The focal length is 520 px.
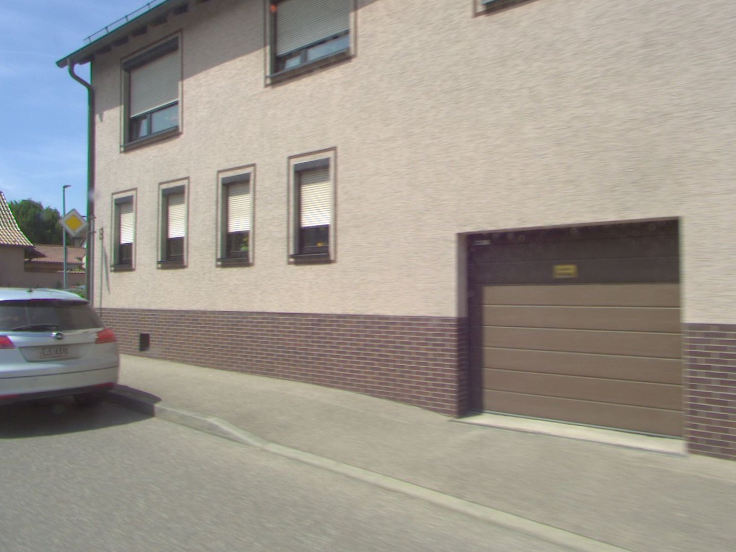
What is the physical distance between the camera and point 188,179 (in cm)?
984

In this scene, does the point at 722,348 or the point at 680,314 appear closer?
the point at 722,348

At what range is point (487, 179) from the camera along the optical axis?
237 inches

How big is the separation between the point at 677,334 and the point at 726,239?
1039 mm

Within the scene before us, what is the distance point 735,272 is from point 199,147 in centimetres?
846

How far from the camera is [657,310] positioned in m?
5.10

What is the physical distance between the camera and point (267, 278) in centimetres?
841

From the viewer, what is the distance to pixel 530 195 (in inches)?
223

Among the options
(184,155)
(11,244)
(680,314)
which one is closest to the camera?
(680,314)

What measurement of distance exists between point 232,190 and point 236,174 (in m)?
0.33

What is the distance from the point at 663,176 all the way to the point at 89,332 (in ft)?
20.9

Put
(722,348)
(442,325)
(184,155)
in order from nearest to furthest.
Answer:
(722,348) < (442,325) < (184,155)

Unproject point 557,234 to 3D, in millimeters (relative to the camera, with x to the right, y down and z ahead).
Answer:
(2125, -444, 5666)

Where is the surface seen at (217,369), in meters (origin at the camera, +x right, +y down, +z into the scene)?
(-2.51, 1.51, 9.11)

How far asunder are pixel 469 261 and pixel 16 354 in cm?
502

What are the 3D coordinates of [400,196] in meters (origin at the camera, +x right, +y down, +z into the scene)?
(0.44, -1.00, 6.80)

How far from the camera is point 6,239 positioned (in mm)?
31629

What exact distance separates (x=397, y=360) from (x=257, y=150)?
417cm

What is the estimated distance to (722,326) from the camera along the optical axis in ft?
14.6

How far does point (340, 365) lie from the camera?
24.1 feet

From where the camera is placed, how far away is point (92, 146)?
1201 centimetres

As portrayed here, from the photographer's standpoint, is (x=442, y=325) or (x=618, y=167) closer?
(x=618, y=167)

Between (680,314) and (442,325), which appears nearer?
(680,314)
